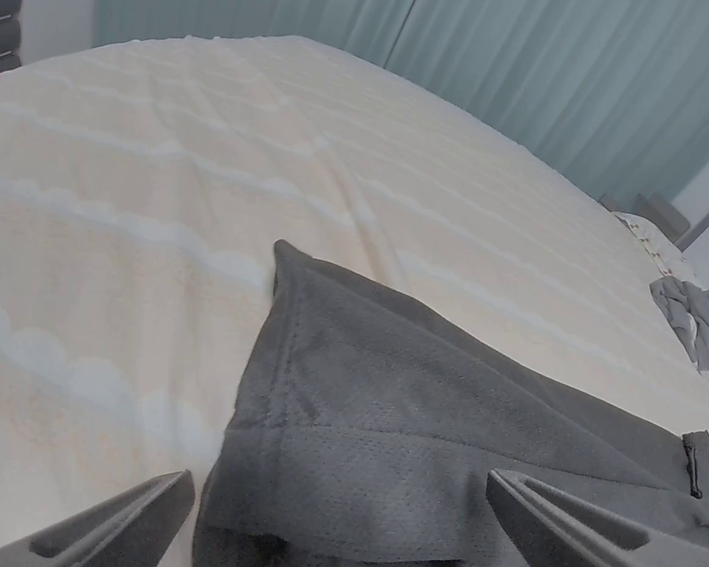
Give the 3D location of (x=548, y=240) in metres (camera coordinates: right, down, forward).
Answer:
(0.253, -0.062, 0.383)

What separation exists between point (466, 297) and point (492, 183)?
0.314 m

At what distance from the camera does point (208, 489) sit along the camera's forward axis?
75 mm

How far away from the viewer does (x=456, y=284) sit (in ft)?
0.697

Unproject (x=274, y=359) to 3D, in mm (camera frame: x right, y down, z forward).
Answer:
(-29, 28, 111)

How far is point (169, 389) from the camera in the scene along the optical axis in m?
0.094

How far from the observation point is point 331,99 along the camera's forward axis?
1.374 ft

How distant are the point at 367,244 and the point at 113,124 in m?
0.218

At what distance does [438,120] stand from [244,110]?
0.470 m

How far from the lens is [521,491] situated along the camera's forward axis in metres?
0.071

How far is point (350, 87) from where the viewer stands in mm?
532

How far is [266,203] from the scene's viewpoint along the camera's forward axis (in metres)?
0.187

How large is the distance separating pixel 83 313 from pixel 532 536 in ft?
0.537

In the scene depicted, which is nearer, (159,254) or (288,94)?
(159,254)

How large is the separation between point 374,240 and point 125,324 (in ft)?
0.462

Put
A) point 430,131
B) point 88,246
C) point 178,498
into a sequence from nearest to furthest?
point 178,498, point 88,246, point 430,131

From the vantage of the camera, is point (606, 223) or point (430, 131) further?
point (606, 223)

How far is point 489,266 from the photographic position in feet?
0.833

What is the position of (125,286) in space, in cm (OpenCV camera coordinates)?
(-9.4, -0.1, 11.3)

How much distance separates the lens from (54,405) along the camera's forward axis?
0.072m

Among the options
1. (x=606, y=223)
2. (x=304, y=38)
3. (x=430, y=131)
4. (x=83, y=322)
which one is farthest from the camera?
(x=304, y=38)

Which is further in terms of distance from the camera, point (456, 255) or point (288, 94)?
point (288, 94)

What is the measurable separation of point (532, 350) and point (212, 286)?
20.2 centimetres
